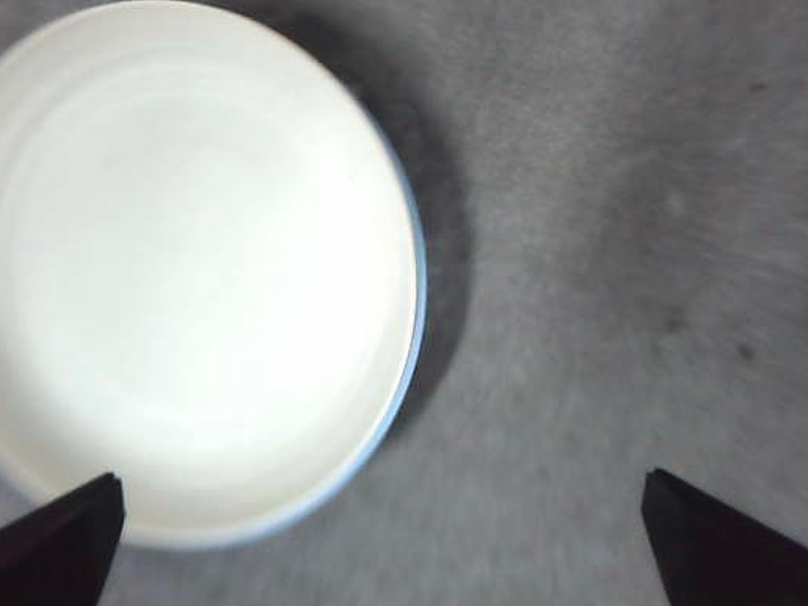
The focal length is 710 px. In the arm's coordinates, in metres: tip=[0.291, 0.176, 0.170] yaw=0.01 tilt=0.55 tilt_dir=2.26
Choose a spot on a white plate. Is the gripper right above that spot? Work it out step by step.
White plate: at (173, 267)
Going straight down, the gripper lands at: (524, 425)
Gap right in the image: about -0.138 m
Gap up in the image: about 0.059 m
Image right, in the arm's axes = (cos(yaw), sin(yaw)) = (cos(0.01), sin(0.01)) = (1.000, 0.010)
Image up, in the arm's axes = (-sin(yaw), cos(yaw)) = (-0.010, 1.000)
Move = gap right * image right + gap up * image up = -0.138 * (1.000, 0.010) + 0.059 * (-0.010, 1.000) = (-0.139, 0.058) m
New position = tip + move = (0.291, 0.176) + (-0.139, 0.058) = (0.152, 0.234) m
Distance to move = sqrt((-0.139)^2 + 0.058^2) = 0.151 m
Lined up (within 0.02 m)? 0.151 >= 0.02, so no
